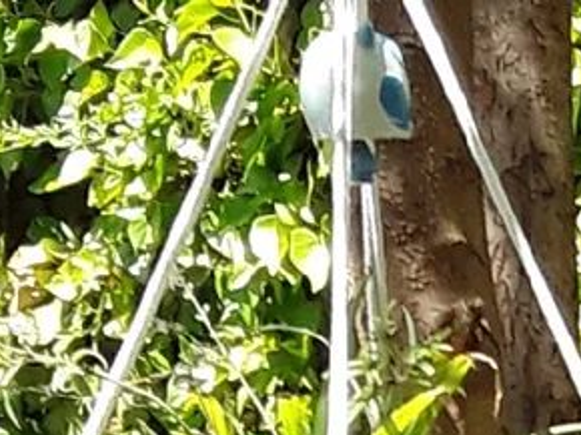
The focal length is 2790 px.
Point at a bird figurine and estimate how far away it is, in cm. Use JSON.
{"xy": [367, 93], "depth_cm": 187.6}
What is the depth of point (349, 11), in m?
1.874
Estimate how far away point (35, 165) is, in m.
3.564
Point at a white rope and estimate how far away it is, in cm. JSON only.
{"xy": [375, 267], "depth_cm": 206.2}
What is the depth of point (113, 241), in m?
3.332
